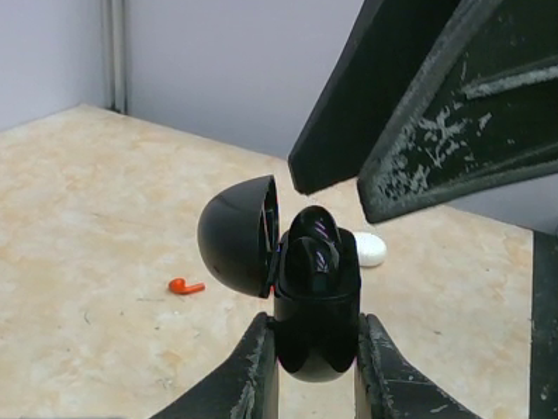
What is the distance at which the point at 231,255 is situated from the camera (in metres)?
0.119

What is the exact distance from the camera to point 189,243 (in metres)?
0.576

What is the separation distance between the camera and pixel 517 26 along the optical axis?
126mm

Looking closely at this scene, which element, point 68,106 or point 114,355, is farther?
point 68,106

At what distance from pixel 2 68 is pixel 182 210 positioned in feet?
1.074

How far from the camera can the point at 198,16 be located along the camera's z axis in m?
0.852

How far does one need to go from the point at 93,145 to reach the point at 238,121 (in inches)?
9.05

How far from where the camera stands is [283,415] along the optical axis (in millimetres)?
386

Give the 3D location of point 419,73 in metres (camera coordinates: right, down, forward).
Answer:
(0.033, -0.031, 0.128)

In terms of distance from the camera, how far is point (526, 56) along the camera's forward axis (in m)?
0.128

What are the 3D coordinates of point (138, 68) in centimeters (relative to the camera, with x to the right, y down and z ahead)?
(-22.6, -22.7, 93.0)

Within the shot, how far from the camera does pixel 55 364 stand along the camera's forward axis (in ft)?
1.341

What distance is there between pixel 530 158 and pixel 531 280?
514 millimetres

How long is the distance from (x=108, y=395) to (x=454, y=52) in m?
0.351

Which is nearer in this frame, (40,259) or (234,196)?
(234,196)

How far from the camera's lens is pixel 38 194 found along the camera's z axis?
63.2 centimetres
